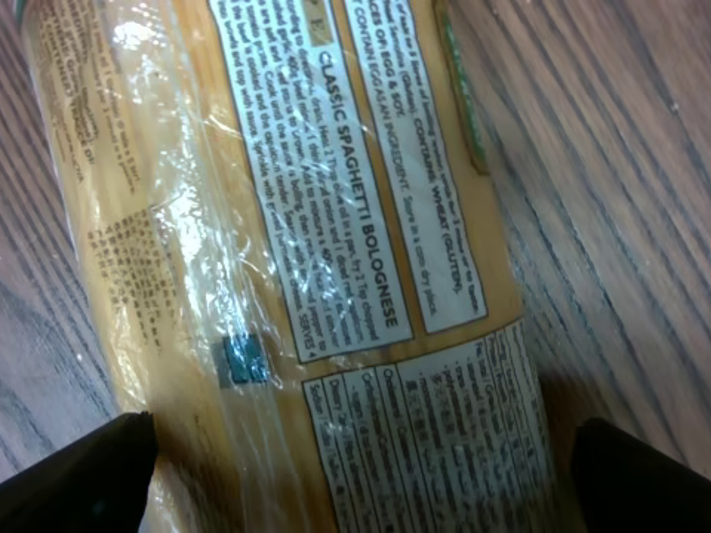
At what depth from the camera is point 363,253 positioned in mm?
76

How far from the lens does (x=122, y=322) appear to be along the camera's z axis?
91mm

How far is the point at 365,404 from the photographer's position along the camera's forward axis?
0.249 feet

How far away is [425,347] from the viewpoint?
0.250ft

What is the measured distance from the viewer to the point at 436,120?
0.259ft

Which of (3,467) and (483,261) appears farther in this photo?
(3,467)

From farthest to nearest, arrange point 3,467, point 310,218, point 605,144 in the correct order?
point 3,467 > point 605,144 > point 310,218

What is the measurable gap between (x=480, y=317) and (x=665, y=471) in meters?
0.034

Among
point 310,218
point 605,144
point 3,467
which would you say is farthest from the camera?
point 3,467

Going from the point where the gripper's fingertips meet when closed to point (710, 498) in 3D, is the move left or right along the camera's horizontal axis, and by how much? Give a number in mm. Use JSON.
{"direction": "right", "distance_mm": 44}

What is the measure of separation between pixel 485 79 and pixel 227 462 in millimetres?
93

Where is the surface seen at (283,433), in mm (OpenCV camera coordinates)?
(-11, 27, 77)

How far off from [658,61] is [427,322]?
0.079 m

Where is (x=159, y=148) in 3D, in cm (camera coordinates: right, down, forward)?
(-3.2, -2.0, 8.0)

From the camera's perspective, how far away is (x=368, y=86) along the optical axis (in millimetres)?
77

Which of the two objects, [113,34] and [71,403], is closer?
[113,34]

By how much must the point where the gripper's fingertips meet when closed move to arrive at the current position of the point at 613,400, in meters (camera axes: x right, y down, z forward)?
(0.054, -0.005, 0.008)

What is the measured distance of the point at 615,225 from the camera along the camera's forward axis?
10.2 cm

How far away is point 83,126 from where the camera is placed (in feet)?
0.291

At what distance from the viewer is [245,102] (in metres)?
0.076

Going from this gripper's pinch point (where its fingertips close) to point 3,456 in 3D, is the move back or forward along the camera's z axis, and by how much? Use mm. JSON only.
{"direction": "forward", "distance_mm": 29}

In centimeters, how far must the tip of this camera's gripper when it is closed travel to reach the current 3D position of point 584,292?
5.6

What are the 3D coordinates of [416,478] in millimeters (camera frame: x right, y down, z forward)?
(10, 34, 77)

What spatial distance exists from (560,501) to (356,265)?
0.201 feet

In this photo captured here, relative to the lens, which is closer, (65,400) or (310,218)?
(310,218)

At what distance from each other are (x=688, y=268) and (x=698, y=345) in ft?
0.055

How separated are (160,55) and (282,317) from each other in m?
0.048
